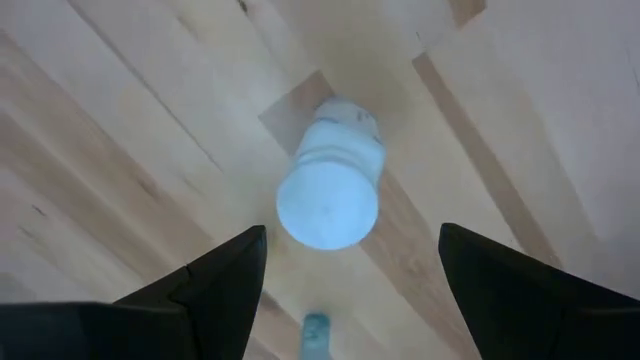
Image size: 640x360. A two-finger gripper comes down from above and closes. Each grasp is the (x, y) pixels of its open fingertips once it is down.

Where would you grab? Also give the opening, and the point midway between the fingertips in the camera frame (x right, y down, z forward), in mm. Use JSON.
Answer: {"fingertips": [[265, 162], [403, 178]], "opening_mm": 63, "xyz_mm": [5, -6, 148]}

